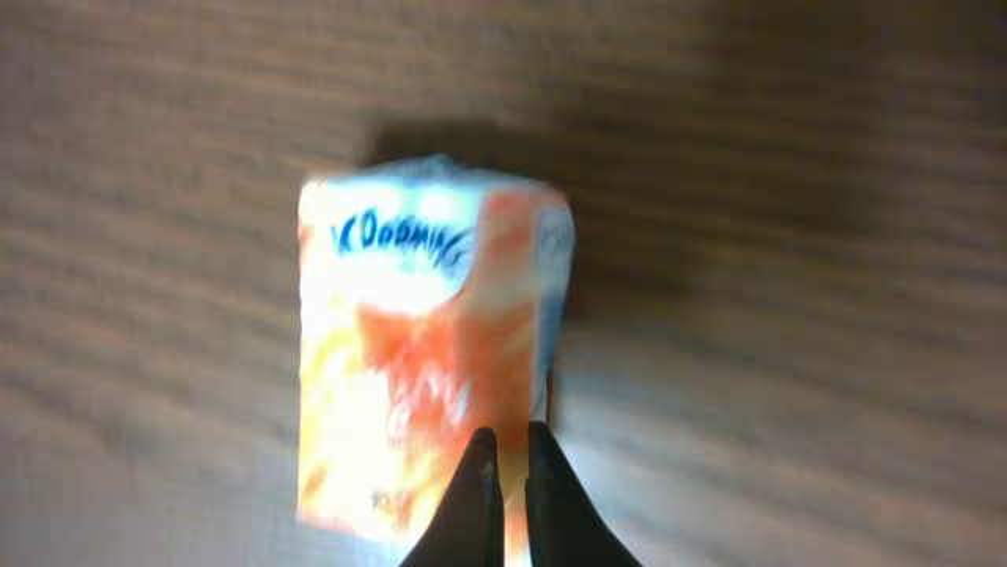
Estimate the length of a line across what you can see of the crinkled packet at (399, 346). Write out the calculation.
Real size ~ 5.0 cm
Endpoints: (303, 336), (549, 364)
Apparent size = sqrt((549 - 303)**2 + (364 - 336)**2) = 248 px
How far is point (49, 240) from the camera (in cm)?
14.0
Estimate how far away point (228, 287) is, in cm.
13.4
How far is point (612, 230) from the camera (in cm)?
11.7
